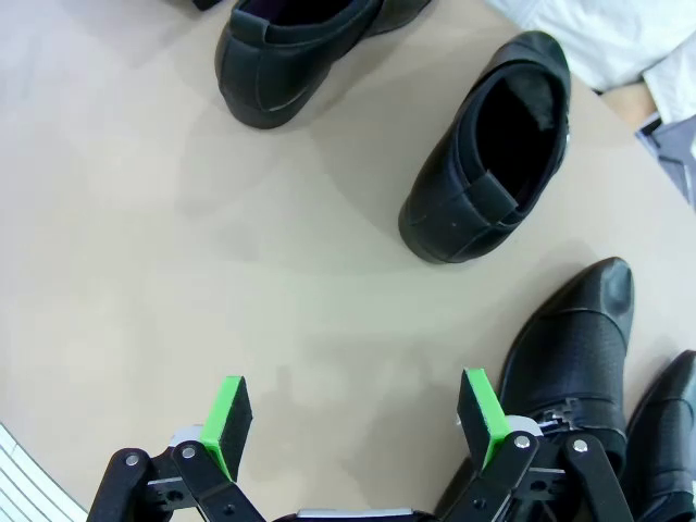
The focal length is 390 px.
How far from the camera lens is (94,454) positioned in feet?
0.72

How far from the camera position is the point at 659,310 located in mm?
299

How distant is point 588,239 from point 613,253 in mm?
34

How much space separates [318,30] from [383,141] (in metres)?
0.10

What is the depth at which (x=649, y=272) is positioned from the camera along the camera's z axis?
0.30 meters

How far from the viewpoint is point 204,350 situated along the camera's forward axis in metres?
0.25

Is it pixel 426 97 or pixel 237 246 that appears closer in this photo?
pixel 237 246

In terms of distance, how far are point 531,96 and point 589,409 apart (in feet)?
0.65

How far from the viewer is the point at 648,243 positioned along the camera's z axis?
308 mm

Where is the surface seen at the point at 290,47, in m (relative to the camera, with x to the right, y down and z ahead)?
(-0.031, -0.127, 0.199)

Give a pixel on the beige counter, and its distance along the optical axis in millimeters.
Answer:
[143,273], 247 millimeters

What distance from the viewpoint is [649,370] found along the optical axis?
289 millimetres

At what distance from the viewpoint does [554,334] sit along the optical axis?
0.25 meters

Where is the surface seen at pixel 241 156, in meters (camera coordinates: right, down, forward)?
(-0.074, -0.082, 0.270)

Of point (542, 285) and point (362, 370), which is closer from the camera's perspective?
point (362, 370)

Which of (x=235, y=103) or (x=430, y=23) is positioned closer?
(x=235, y=103)

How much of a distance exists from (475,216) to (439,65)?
0.18 meters

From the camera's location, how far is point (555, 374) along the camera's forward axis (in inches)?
8.83
